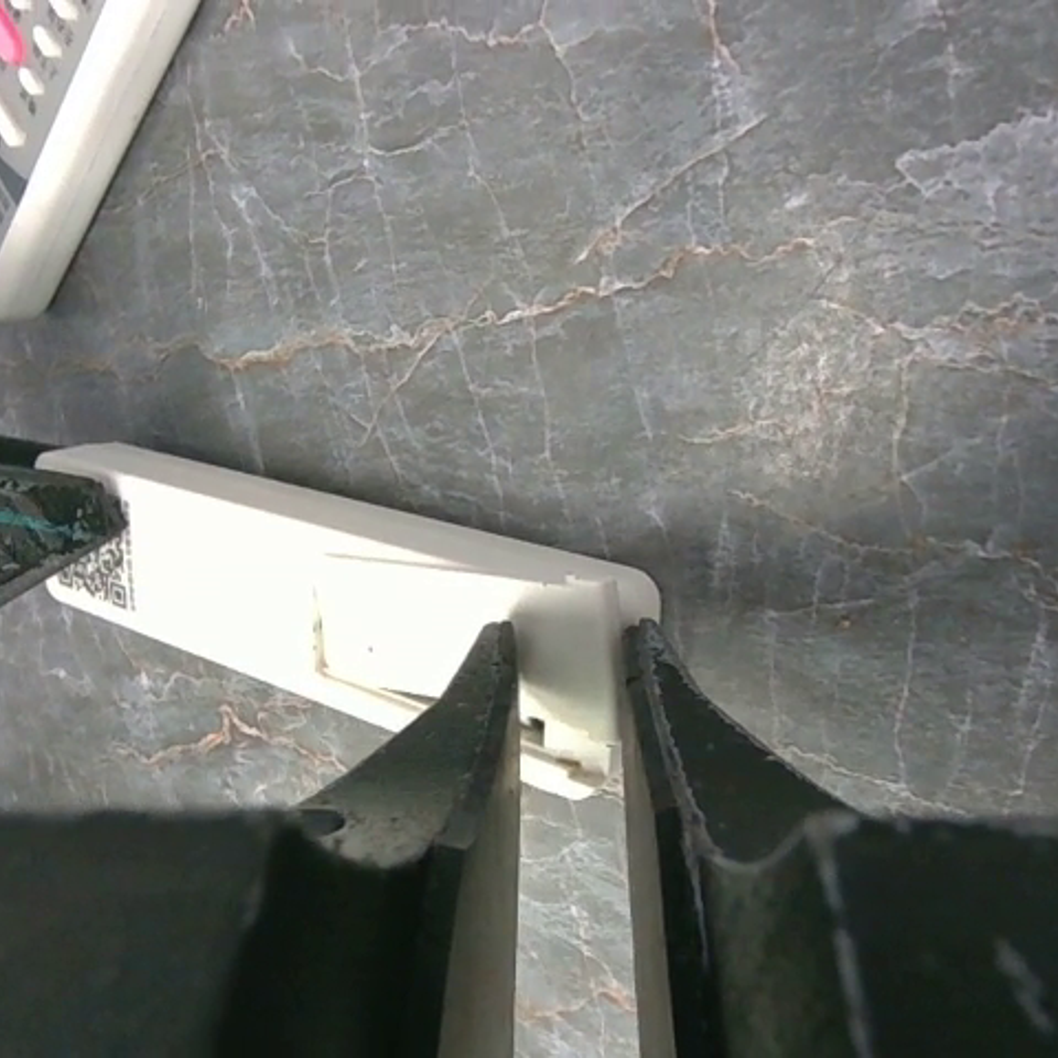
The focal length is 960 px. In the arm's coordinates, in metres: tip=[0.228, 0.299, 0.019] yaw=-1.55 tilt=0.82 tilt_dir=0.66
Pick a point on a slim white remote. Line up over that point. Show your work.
Slim white remote: at (36, 71)
Going straight down, the gripper lands at: (575, 639)
Offset right in the image ≈ -0.126 m
Offset up in the image ≈ 0.095 m
Image right, in the arm's axes = (cos(yaw), sin(yaw)) = (cos(-1.55), sin(-1.55)) = (0.021, -1.000)
Image up, in the arm's axes = (-sin(yaw), cos(yaw)) = (1.000, 0.021)
Move = offset right * image right + offset up * image up = -0.126 * (0.021, -1.000) + 0.095 * (1.000, 0.021) = (0.092, 0.128) m
Goal = tip + move = (0.228, 0.299) + (0.092, 0.128) = (0.320, 0.427) m
Distance to move = sqrt(0.092^2 + 0.128^2) = 0.158 m
Lined up already (within 0.02 m)? 0.158 >= 0.02, so no
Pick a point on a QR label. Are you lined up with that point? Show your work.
QR label: at (100, 574)
Going straight down, the gripper lands at: (575, 639)
Offset right in the image ≈ -0.122 m
Offset up in the image ≈ -0.008 m, after correcting for the viewing angle (in raw pixels, the point is above the landing spot)
Image right, in the arm's axes = (cos(yaw), sin(yaw)) = (cos(-1.55), sin(-1.55)) = (0.021, -1.000)
Image up, in the arm's axes = (-sin(yaw), cos(yaw)) = (1.000, 0.021)
Move = offset right * image right + offset up * image up = -0.122 * (0.021, -1.000) + (-0.008) * (1.000, 0.021) = (-0.011, 0.122) m
Goal = tip + move = (0.228, 0.299) + (-0.011, 0.122) = (0.217, 0.421) m
Distance to move = sqrt((-0.011)^2 + 0.122^2) = 0.122 m
Lined up (within 0.02 m)? 0.122 >= 0.02, so no
